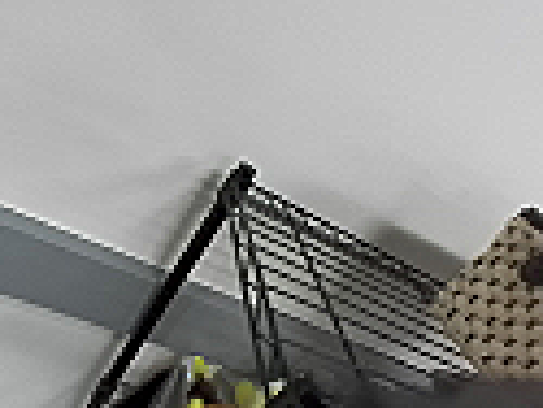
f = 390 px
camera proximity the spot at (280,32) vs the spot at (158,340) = The spot at (280,32).
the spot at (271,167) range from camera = 0.592 m.
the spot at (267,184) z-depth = 0.602 m.
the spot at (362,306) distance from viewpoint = 0.739 m.
